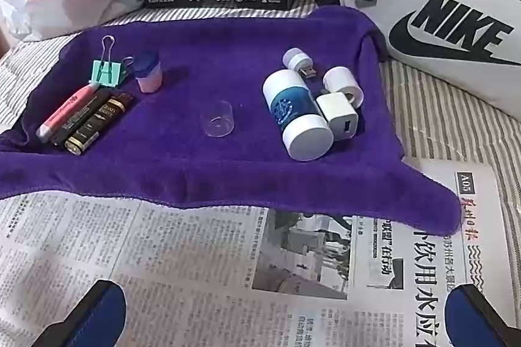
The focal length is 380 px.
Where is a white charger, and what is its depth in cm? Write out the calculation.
Pixel: (337, 117)
Edges: (330, 93), (350, 137)
Span in pixels = sqrt((350 - 330)**2 + (137 - 93)**2) = 48 px
True span ~ 3.9 cm
Distance from the camera = focal length * true span / span in pixels = 380 * 3.9 / 48 = 30.9 cm
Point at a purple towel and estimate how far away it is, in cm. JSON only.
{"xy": [179, 165], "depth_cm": 24.5}
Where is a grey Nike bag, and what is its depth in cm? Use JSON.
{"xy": [492, 4], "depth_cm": 27.6}
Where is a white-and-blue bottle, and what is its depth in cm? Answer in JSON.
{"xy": [295, 115], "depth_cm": 27.4}
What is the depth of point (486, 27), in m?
0.29
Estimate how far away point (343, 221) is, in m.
0.26
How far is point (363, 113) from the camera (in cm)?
30.5
